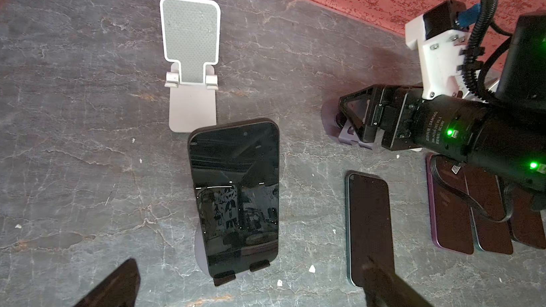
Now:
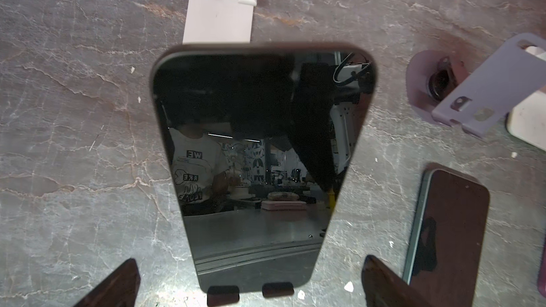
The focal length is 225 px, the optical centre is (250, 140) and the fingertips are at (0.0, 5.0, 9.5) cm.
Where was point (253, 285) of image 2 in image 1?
[243, 268]
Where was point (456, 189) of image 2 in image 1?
[366, 185]
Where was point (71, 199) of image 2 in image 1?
[93, 245]
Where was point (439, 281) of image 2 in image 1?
[370, 251]
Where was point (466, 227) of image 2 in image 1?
[379, 209]
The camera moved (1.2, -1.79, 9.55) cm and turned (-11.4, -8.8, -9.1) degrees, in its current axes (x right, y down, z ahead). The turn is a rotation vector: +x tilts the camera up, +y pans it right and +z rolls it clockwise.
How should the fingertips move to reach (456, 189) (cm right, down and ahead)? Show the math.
In image 1: (366, 185)
Lens distortion: small
Corrected for the turn = (366, 185) rotated by (11.4, 8.8, 9.1) degrees = (404, 163)
Parallax in x = 404 − 456 = -52 px
Pixels from centre = 404 − 250 = 154 px
Depth = (focal length × move right − pixels from centre × move ahead) ÷ parallax = (225 × 1.2 − 154 × 9.55) ÷ (-52) = (270 − 1470.7) ÷ (-52) = -1200.7 ÷ (-52) = 23.1 cm
Right of the camera ≈ 21.3 cm
Down from the camera ≈ 4.7 cm
Offset = (right, down, depth) − fingertips = (21.3, 4.7, 23.1) − (0.0, 5.0, 9.5) = (21.3, -0.3, 13.6) cm
Between the fingers? no
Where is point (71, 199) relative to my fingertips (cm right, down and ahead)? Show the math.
In image 1: (93, 245)
Lens distortion: small
Corrected for the turn = (93, 245) rotated by (11.4, 8.8, 9.1) degrees = (138, 169)
Parallax in x = 138 − 71 = 67 px
Pixels from centre = 138 − 250 = -112 px
Depth = (focal length × move right − pixels from centre × move ahead) ÷ parallax = (225 × 1.2 − (-112) × 9.55) ÷ 67 = (270 − (-1069.6)) ÷ 67 = 1339.6 ÷ 67 = 20.0 cm
Right of the camera ≈ -16.0 cm
Down from the camera ≈ 4.9 cm
Offset = (right, down, depth) − fingertips = (-16.0, 4.9, 20.0) − (0.0, 5.0, 9.5) = (-16.0, -0.1, 10.5) cm
Between the fingers? no
